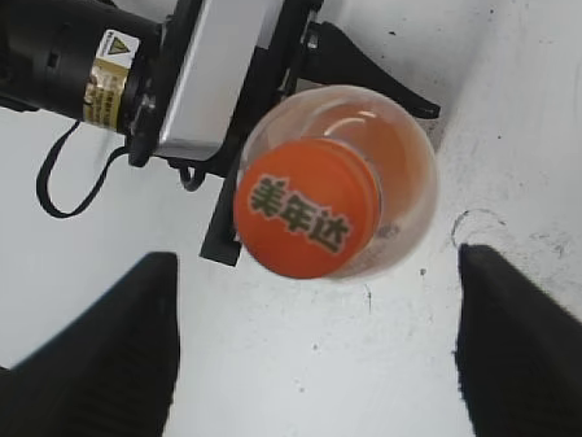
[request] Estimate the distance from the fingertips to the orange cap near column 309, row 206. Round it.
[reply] Estimated at 0.02 m.
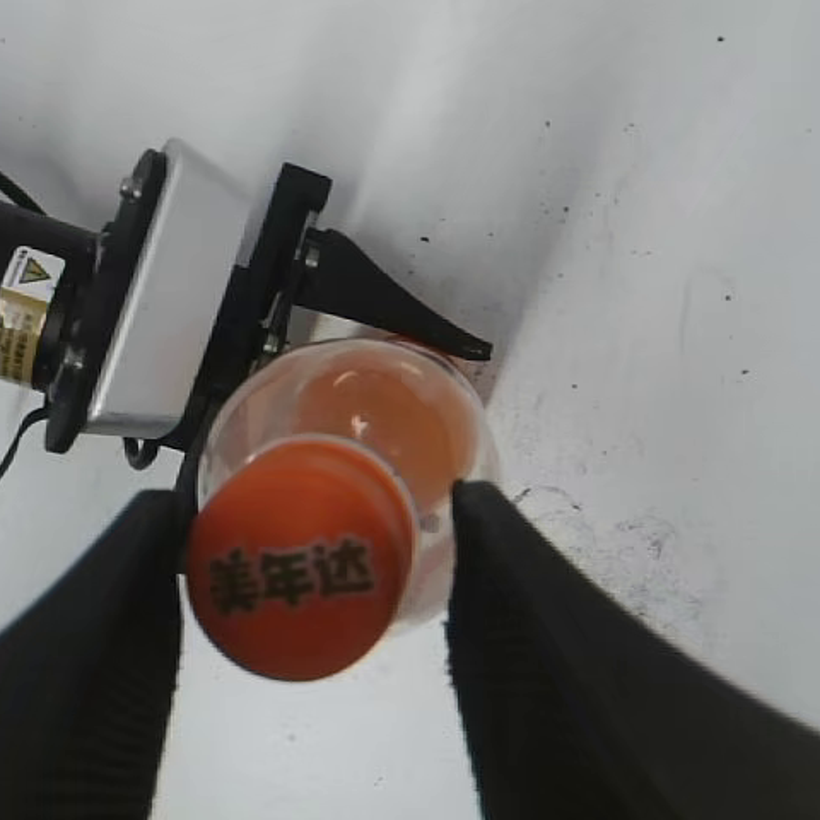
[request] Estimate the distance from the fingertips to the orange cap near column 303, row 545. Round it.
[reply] Estimated at 0.01 m.
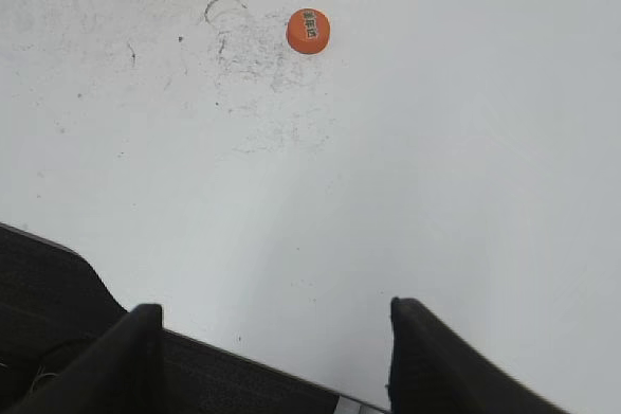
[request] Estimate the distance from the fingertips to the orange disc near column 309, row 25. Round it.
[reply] Estimated at 0.29 m.
